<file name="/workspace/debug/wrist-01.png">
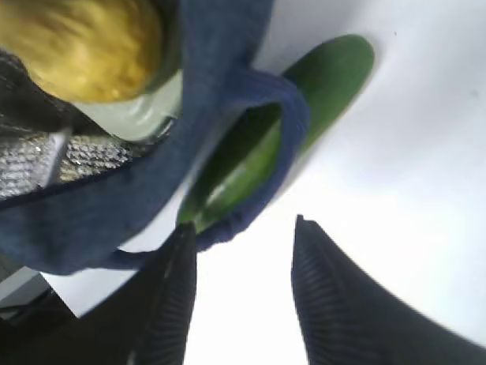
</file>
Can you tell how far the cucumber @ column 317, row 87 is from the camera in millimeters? 236
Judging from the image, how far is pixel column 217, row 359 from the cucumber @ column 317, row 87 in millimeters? 222
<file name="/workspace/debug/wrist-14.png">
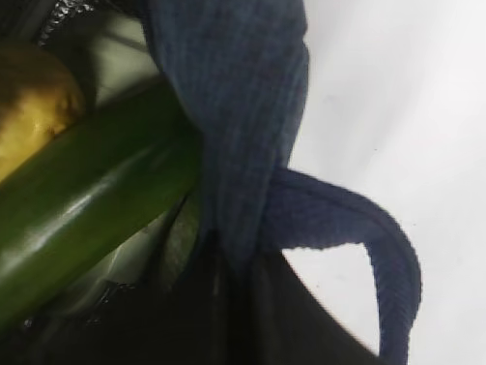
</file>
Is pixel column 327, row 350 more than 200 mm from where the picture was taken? Nope
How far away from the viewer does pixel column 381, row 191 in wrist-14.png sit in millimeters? 343
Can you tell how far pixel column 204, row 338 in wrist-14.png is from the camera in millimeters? 74
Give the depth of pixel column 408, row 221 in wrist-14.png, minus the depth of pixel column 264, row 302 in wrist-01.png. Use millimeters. 51
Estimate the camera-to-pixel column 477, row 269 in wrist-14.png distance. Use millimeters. 361
